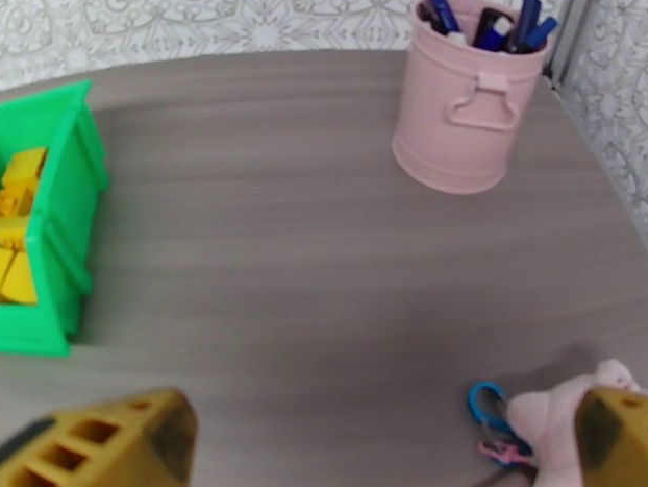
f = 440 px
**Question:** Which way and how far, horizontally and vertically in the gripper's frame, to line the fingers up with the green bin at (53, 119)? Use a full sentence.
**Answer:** To line the gripper up with the green bin at (53, 119) in its own frame, it should move 252 mm to the left and 32 mm up.

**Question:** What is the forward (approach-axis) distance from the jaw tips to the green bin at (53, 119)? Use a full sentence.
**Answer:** The forward distance from the fingertips along the tool axis to the green bin is 185 mm.

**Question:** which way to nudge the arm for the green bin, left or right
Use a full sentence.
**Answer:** Aligning the TCP with the green bin requires a shift to the left.

